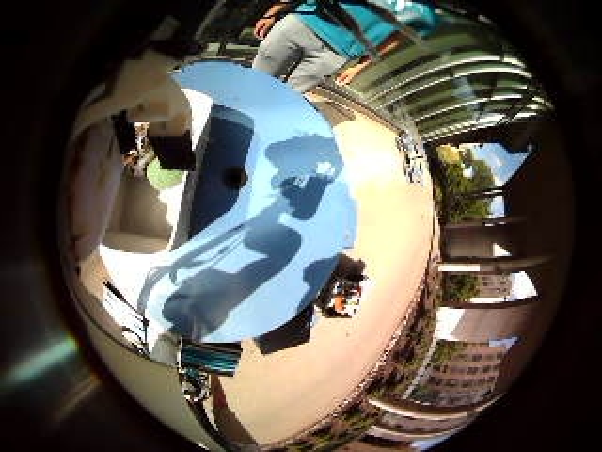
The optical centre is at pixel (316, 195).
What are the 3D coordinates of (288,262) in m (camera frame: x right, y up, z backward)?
(-0.095, -0.191, -0.479)

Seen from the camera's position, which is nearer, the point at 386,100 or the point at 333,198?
the point at 333,198

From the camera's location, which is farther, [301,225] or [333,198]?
[333,198]

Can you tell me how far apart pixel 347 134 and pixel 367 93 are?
1.119 m

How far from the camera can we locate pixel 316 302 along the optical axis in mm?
1302

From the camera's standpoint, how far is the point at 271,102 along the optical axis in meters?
0.474

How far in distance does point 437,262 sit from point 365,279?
763.6 cm

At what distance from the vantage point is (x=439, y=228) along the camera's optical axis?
261.81 inches

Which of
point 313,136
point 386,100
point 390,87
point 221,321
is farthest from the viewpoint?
point 386,100

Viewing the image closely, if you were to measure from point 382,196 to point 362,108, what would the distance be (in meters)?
1.777

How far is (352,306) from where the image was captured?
1276 mm

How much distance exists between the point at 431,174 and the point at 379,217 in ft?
22.777

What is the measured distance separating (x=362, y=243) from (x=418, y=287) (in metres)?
4.533

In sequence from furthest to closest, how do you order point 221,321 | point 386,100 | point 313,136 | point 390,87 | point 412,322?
point 412,322 → point 386,100 → point 390,87 → point 313,136 → point 221,321

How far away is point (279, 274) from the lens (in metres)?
0.453

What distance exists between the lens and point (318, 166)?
599mm

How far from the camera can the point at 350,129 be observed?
220.9cm

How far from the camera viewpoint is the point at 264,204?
0.442m

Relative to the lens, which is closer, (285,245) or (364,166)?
(285,245)

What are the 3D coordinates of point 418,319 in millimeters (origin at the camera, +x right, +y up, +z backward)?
(4087, -4378, -3789)

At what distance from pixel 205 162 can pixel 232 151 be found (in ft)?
0.291

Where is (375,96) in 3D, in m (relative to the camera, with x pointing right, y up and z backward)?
(1.125, 2.101, -2.091)

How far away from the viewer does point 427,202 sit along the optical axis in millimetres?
5694
